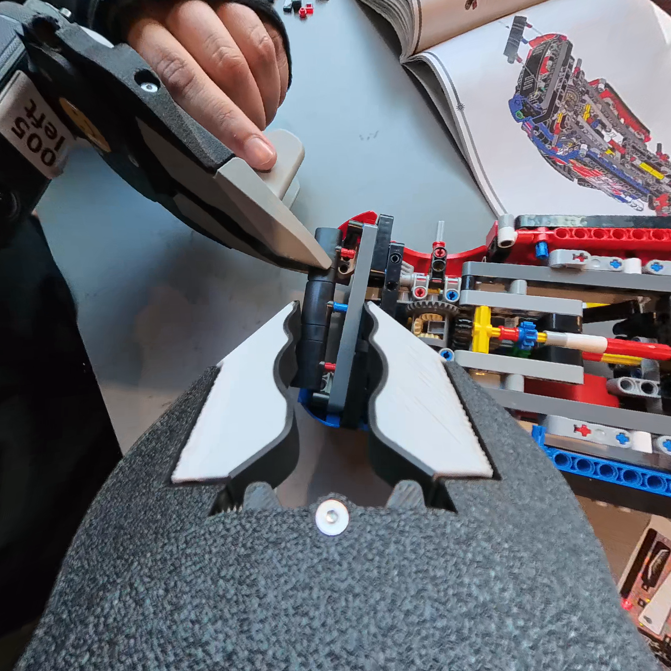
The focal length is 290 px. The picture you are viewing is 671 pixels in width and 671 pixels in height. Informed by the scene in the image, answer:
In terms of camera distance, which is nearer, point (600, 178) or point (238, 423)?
point (238, 423)

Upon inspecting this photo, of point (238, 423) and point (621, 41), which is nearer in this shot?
point (238, 423)

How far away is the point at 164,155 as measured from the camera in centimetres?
13.1

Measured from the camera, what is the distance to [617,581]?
16.6cm

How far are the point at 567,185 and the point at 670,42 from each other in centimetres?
18.9

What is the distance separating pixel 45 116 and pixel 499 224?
23.7cm

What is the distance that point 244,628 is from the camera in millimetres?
40

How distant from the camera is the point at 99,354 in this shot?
209mm

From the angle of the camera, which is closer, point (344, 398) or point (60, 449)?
point (344, 398)

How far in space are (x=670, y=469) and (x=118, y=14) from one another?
0.963 ft

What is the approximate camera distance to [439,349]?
0.140m

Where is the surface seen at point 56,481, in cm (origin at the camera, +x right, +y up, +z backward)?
(-17.4, -9.1, -18.0)

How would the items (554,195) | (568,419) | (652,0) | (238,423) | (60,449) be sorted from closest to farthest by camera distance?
(238,423) → (568,419) → (60,449) → (554,195) → (652,0)

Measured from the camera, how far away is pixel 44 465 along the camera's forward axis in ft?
0.574

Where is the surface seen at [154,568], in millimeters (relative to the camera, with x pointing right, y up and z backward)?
(-28, -37, -45)

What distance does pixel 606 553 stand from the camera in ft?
0.556

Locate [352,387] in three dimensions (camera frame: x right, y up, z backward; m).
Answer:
(0.009, -0.025, -0.139)

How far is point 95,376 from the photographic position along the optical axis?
20.6cm

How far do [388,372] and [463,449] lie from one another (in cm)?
3.1

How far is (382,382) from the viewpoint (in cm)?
8.8

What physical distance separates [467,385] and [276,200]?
114 millimetres

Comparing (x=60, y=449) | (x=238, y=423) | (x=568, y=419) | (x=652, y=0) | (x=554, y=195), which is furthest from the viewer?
(x=652, y=0)

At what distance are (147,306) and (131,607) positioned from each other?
0.714 feet
